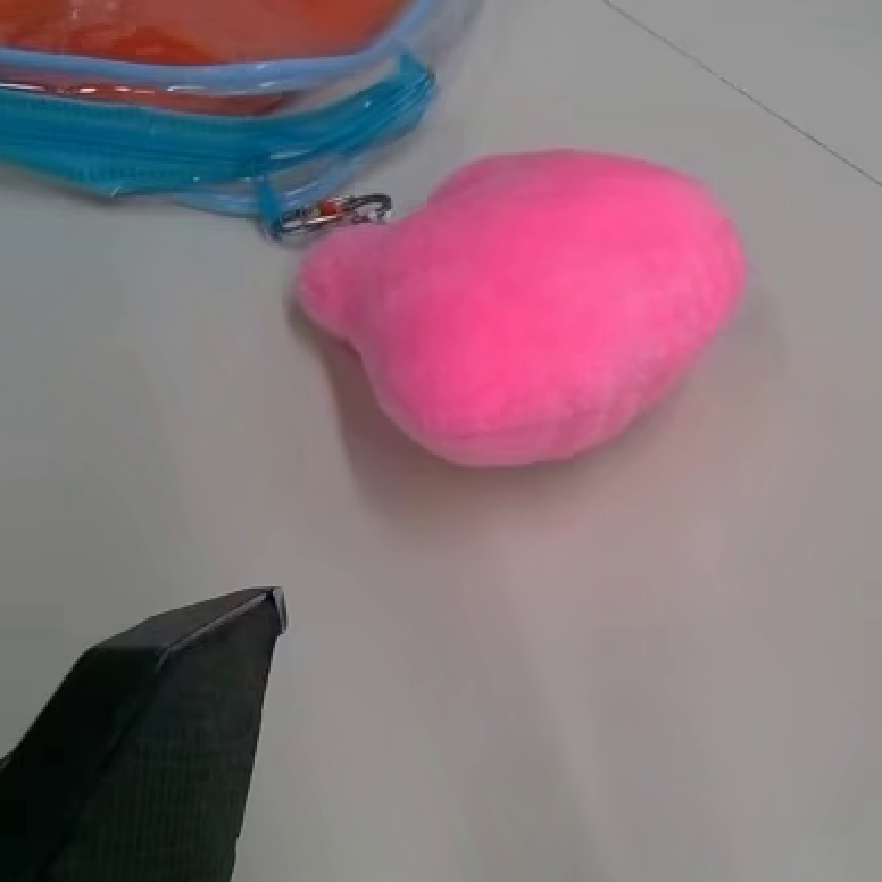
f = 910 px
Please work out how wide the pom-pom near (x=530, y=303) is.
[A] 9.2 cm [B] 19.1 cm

[A] 9.2 cm

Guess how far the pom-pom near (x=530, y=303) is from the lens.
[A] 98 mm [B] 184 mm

[B] 184 mm

